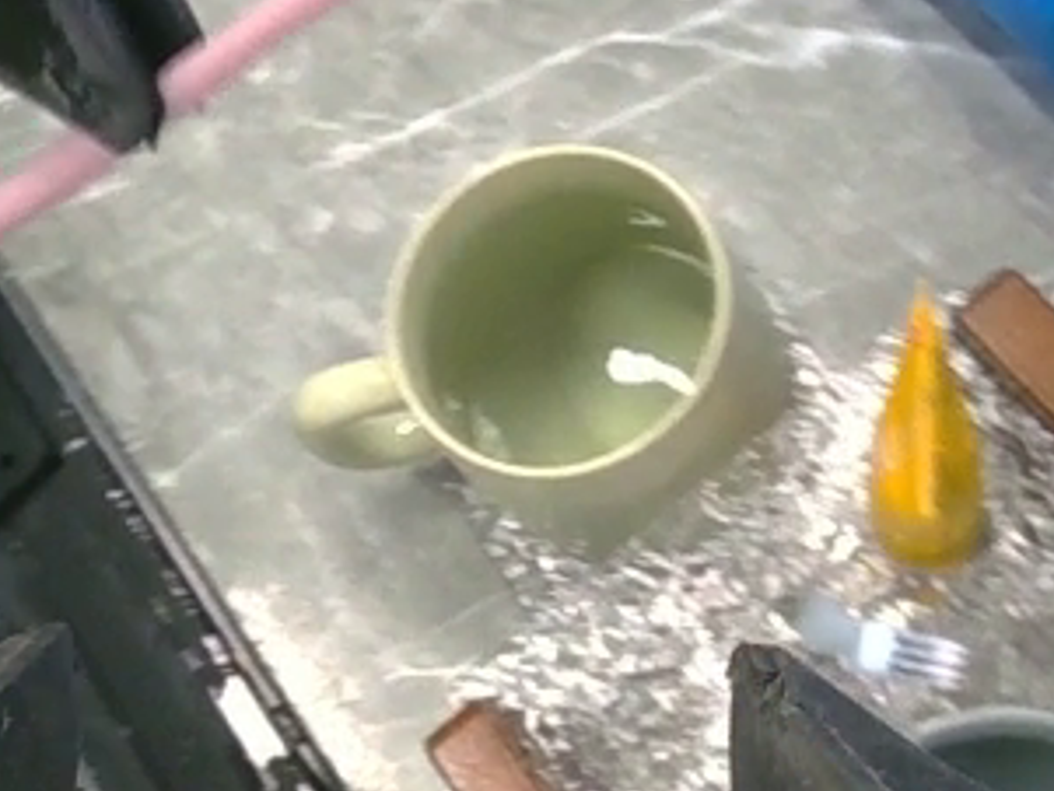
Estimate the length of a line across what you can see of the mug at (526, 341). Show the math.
True span ≈ 10.2 cm
Edges: (402, 252), (712, 474)
Apparent span = sqrt((712 - 402)^2 + (474 - 252)^2) = 381 px
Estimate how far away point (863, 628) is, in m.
0.39
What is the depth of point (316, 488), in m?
0.50
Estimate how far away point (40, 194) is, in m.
0.25
